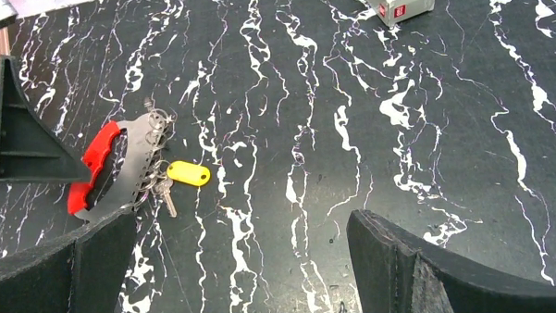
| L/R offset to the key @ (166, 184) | left by 3 inches |
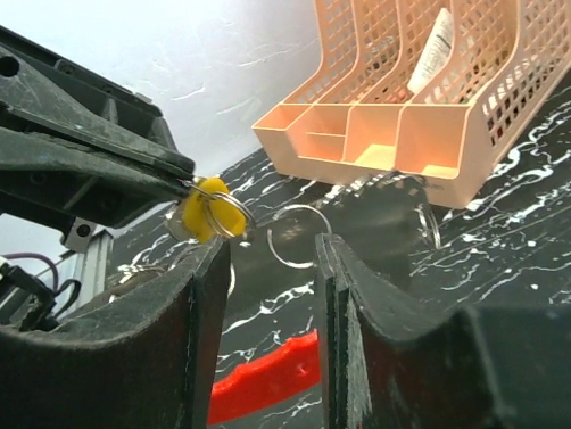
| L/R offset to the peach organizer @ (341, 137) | right by 3 inches |
